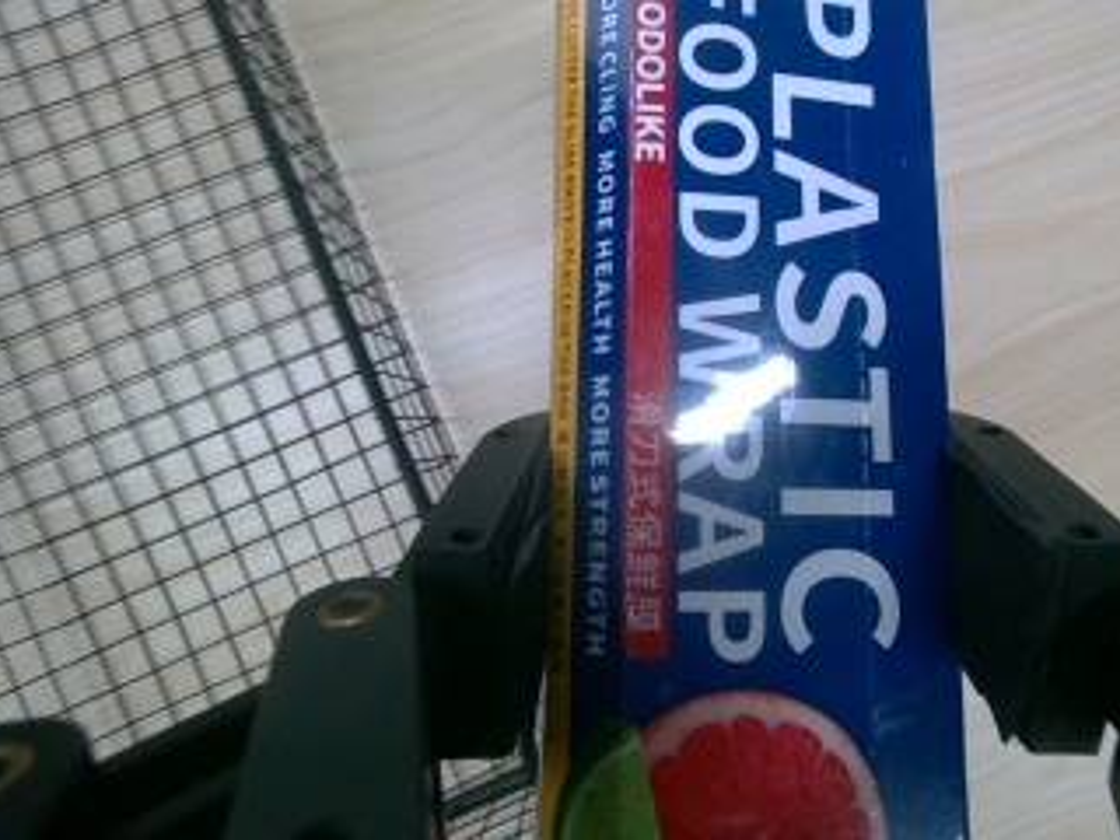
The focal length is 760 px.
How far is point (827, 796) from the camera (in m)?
0.080
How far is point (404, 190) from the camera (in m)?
0.255
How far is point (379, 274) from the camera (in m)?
0.255
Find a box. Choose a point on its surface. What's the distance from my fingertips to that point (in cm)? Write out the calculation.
Where the fingertips would meet: at (733, 470), depth ≈ 11.4 cm
Box: at (754, 708), depth ≈ 8.0 cm
Forward = object depth − fingertip depth = 8.0 − 11.4 = -3.4 cm
Right of the fingertips ≈ -0.1 cm
Down from the fingertips ≈ 2.3 cm
Distance = √(forward² + right² + down²) = √((-3.4)² + (-0.1)² + 2.3²) = 4.1 cm
